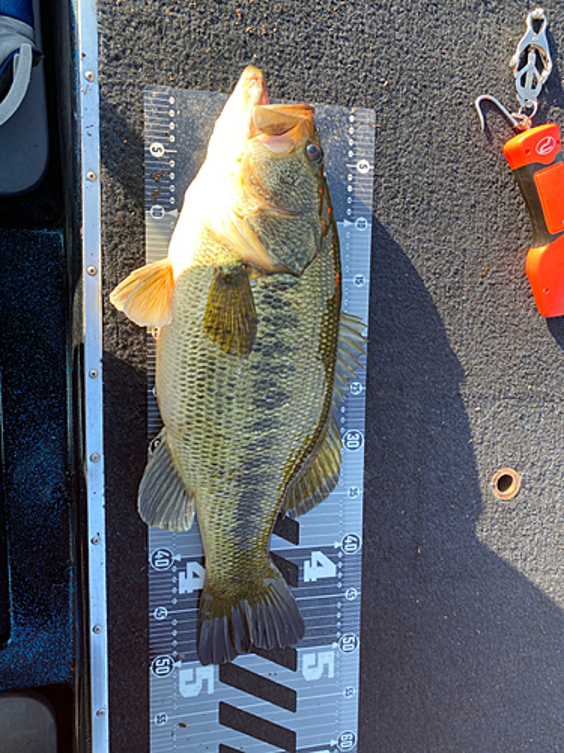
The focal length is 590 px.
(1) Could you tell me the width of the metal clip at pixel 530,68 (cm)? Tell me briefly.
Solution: Side to side, the width of the metal clip at pixel 530,68 is about 3.4cm.
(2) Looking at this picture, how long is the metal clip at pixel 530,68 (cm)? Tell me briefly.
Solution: Measured end to end, the metal clip at pixel 530,68 is approximately 9.5cm.
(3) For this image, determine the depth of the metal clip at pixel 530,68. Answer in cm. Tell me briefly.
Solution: The metal clip at pixel 530,68 has a depth from the camera of 51.7cm.
